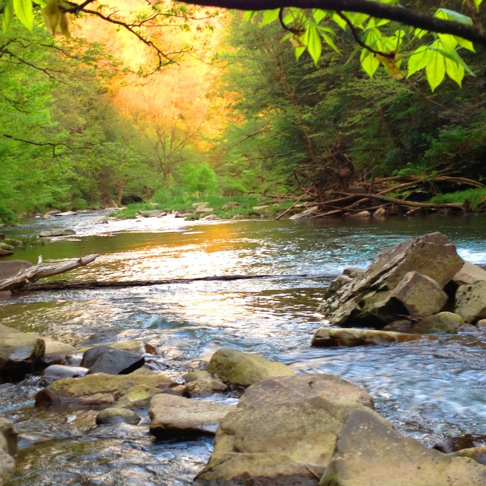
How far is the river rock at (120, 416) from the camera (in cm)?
503.9
